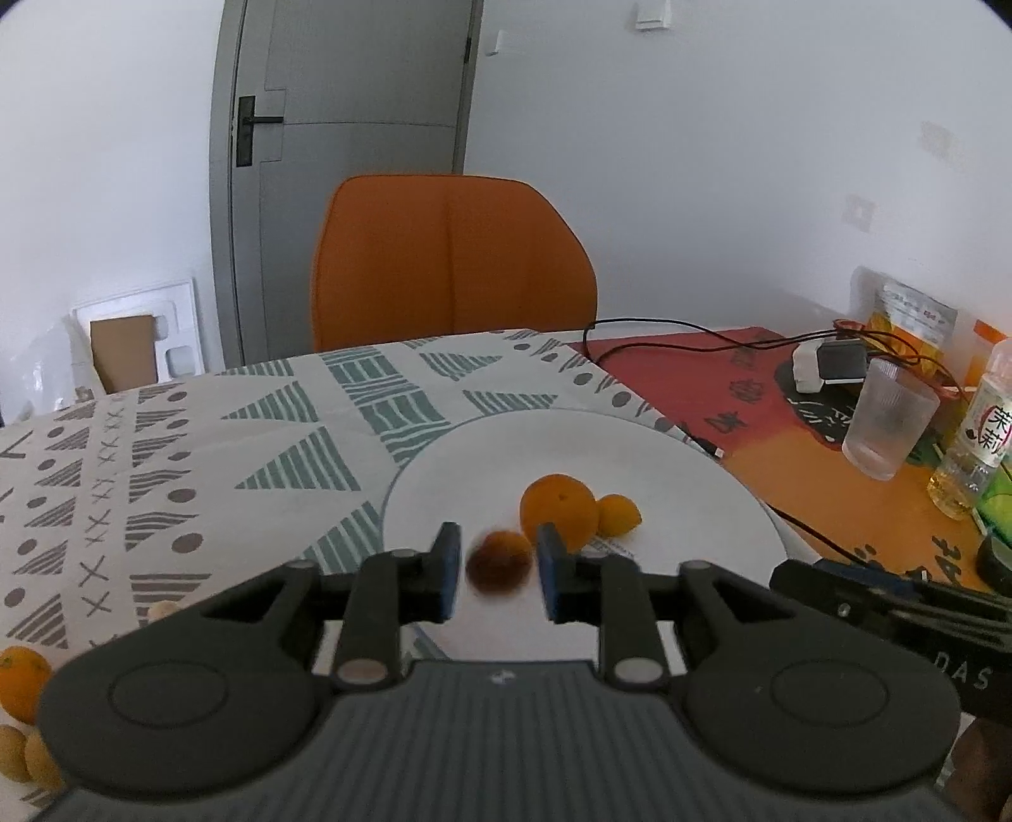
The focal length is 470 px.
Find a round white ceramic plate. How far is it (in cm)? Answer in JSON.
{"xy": [696, 506], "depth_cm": 26.0}
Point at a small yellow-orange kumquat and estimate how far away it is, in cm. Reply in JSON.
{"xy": [618, 516], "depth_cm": 24.5}
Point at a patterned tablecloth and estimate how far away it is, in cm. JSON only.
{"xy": [190, 456], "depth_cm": 27.0}
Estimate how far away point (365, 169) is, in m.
1.363
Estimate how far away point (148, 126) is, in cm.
89.6
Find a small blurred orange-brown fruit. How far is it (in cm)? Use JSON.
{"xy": [498, 561], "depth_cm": 13.3}
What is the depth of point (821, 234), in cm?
60.5
